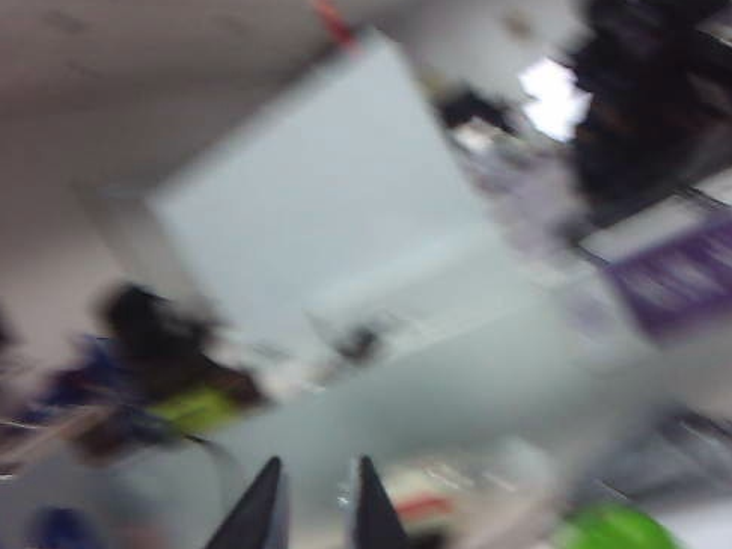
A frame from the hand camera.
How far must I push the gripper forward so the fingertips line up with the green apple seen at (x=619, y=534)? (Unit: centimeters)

19.0 centimeters

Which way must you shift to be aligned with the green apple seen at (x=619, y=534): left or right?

Right

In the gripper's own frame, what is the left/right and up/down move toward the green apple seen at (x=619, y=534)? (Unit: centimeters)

Right: 14.9 centimeters, down: 31.1 centimeters

